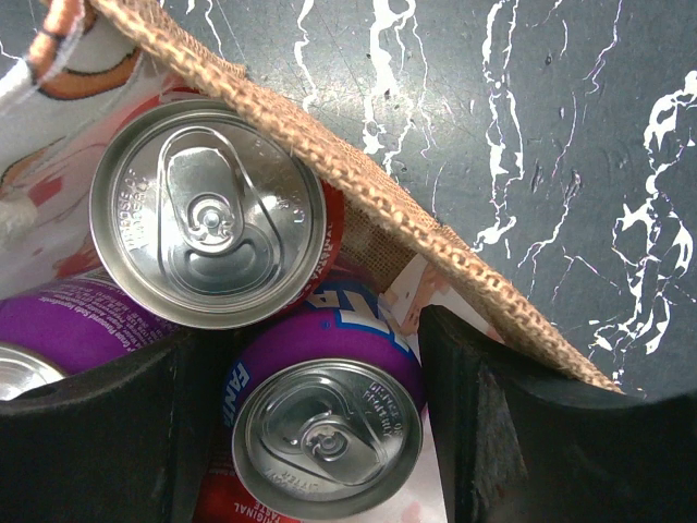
From the hand's current position, the purple can at pixel column 81, row 321 is to the left.
